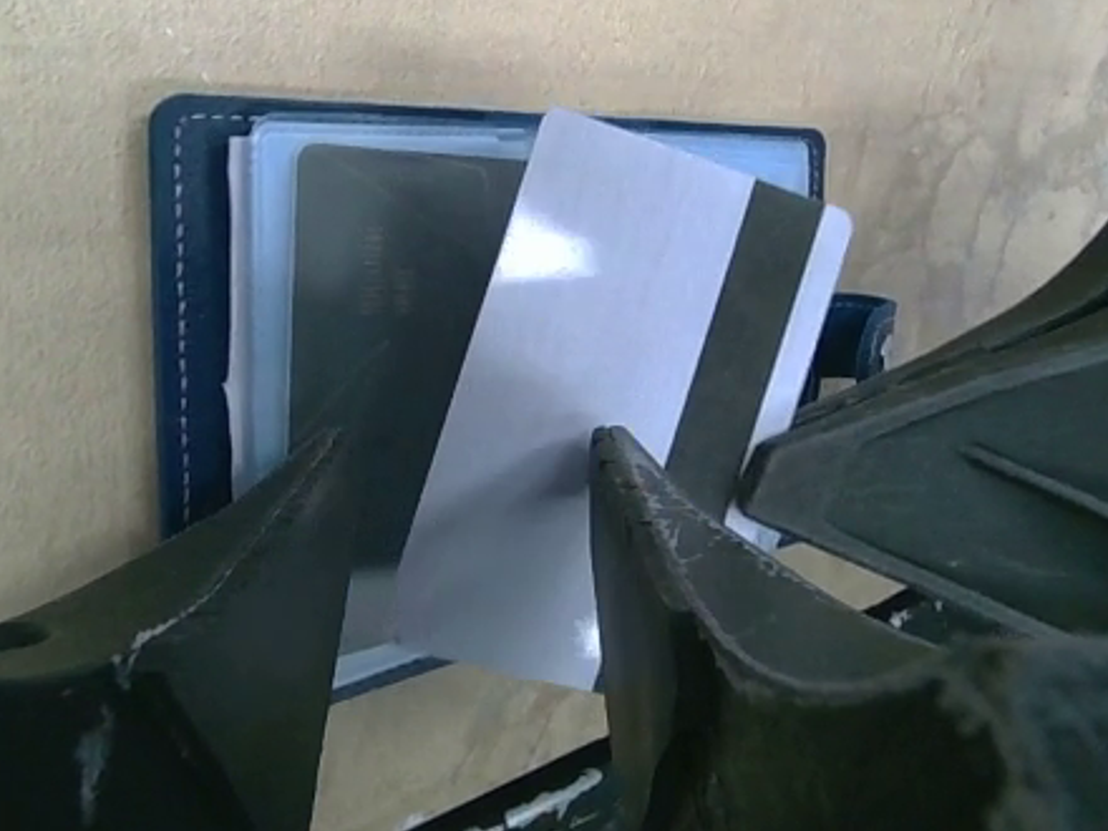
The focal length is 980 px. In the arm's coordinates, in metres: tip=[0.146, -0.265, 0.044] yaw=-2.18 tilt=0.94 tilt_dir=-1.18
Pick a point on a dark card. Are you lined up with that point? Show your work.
Dark card: at (376, 305)
Spot straight below the gripper: (466, 448)
Error right in the image ≈ -0.003 m
Error up in the image ≈ 0.020 m
Image right, in the arm's axes = (cos(yaw), sin(yaw)) = (cos(-2.18), sin(-2.18)) = (-0.572, -0.820)
Image up, in the arm's axes = (-sin(yaw), cos(yaw)) = (0.820, -0.572)
Move = error right × image right + error up × image up = -0.003 × (-0.572, -0.820) + 0.020 × (0.820, -0.572) = (0.018, -0.009) m
Target = tip + move = (0.146, -0.265) + (0.018, -0.009) = (0.164, -0.274) m
Distance to move = √(0.018² + (-0.009)²) = 0.02012 m
Lined up (within 0.02 m)? 0.02012 ≥ 0.02, so no
